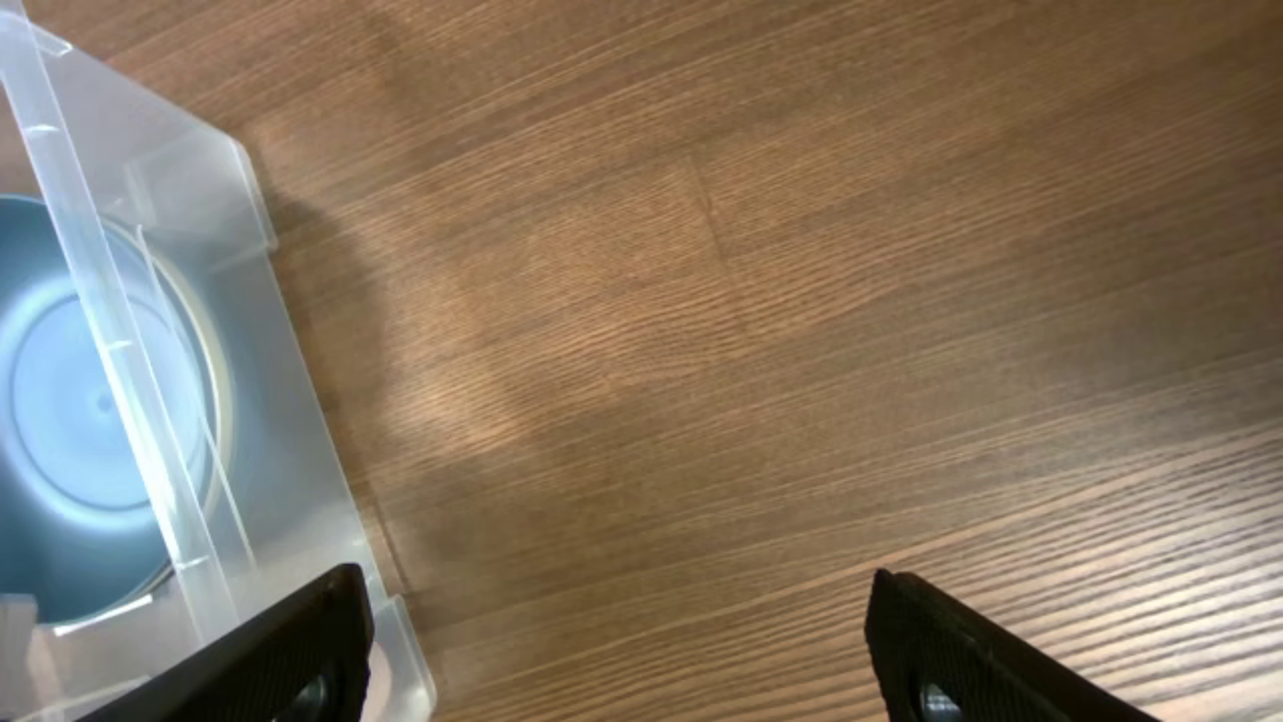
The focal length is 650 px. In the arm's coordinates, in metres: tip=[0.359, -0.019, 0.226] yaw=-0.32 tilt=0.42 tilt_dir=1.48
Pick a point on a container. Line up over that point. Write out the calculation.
Container: pixel (181, 510)
Going straight down, the gripper lands at: (686, 418)
Offset right in the picture ≈ -0.174 m
Offset up in the picture ≈ -0.022 m
Picture right, in the arm's axes = (cos(yaw), sin(yaw)) = (cos(-0.32), sin(-0.32)) = (0.949, -0.315)
Picture up, in the arm's axes = (-sin(yaw), cos(yaw)) = (0.315, 0.949)
Move = offset right × picture right + offset up × picture up = -0.174 × (0.949, -0.315) + (-0.022) × (0.315, 0.949) = (-0.172, 0.034) m
Target = tip + move = (0.359, -0.019) + (-0.172, 0.034) = (0.187, 0.015) m
Length of the move = √((-0.172)² + 0.034²) = 0.175 m
Lined up already (within 0.02 m)? 0.175 ≥ 0.02, so no
